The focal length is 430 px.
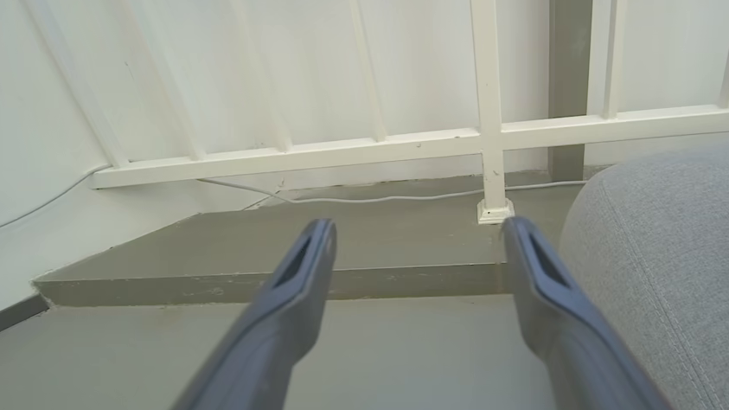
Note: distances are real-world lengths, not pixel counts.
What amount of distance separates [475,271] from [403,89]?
0.454m

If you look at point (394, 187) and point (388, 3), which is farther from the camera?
point (394, 187)

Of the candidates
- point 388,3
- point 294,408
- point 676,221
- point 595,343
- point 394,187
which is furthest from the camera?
point 394,187

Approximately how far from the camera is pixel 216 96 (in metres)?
1.030

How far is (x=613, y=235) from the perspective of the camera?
356 mm

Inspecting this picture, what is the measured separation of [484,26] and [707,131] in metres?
0.400

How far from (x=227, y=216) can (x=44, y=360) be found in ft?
1.431

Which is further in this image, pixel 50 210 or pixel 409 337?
pixel 50 210

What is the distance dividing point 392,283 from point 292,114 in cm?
50.8

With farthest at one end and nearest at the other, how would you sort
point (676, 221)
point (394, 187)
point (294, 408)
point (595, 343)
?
point (394, 187) > point (294, 408) > point (676, 221) > point (595, 343)

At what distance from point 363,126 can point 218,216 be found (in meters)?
0.407

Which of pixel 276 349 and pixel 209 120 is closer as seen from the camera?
pixel 276 349

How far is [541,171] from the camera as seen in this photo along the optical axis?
93.2 cm

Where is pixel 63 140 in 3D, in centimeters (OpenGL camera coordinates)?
(-59.7, 12.9, -88.5)

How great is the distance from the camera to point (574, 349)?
0.069 metres

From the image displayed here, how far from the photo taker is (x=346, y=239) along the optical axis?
0.850m

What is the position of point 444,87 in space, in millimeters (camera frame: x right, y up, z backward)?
(180, 260, -924)

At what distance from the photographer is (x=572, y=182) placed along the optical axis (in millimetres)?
890

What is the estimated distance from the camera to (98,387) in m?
0.761

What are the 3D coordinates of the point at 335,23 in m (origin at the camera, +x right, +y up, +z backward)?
(-0.061, 0.387, -0.905)

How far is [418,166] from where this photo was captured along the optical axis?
39.82 inches

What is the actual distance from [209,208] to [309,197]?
25.9cm

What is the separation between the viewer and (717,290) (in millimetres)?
255
